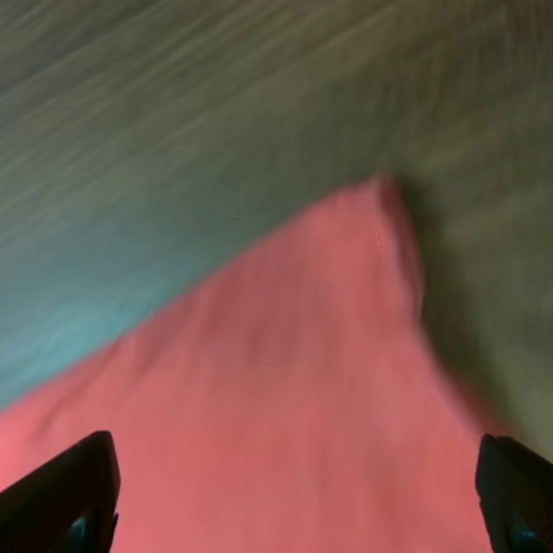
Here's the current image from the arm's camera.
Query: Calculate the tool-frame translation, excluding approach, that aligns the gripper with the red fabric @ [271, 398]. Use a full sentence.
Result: The in-plane displacement from the gripper axis to the red fabric @ [271, 398] amounts to 1.4 cm to the left and 4.5 cm down.
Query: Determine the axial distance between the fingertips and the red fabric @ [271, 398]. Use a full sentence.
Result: The forward distance from the fingertips along the approach axis to the red fabric @ [271, 398] is 7.4 cm.
